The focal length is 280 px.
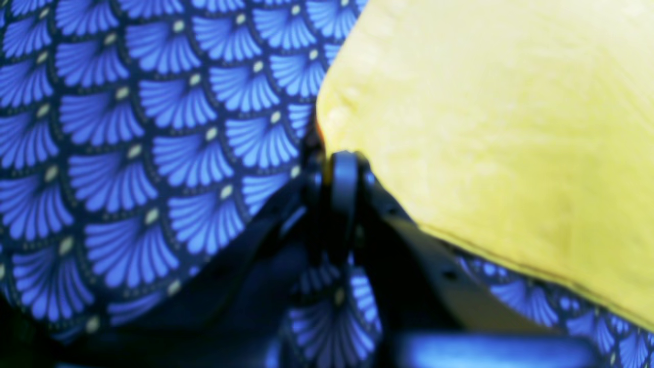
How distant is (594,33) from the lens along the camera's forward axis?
170 mm

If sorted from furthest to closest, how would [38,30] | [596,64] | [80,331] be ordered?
1. [596,64]
2. [38,30]
3. [80,331]

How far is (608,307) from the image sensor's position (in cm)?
12.9

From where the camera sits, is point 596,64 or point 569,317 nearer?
point 569,317

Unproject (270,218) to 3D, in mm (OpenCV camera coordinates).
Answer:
(-18, 9, 81)

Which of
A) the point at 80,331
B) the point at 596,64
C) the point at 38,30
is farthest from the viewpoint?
the point at 596,64

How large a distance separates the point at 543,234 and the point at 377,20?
0.440ft

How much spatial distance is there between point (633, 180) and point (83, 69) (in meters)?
0.274

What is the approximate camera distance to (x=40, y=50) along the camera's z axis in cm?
11.3

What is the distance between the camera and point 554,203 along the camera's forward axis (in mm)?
135

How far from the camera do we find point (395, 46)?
0.465 feet

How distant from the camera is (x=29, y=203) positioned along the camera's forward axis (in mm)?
99

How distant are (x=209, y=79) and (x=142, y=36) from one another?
0.035 meters

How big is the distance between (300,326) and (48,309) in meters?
0.086

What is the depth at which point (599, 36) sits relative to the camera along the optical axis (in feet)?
0.560

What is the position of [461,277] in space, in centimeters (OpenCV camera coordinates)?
(3.0, 2.1, 6.4)

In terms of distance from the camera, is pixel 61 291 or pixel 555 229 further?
pixel 555 229

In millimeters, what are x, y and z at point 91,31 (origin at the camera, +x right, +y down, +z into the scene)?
(-105, -68, 118)

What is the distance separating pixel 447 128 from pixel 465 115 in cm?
1.3

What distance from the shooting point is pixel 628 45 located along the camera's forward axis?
0.173 m

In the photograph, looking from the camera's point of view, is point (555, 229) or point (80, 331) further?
point (555, 229)

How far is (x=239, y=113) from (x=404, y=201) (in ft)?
0.269

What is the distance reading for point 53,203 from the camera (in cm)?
10.0
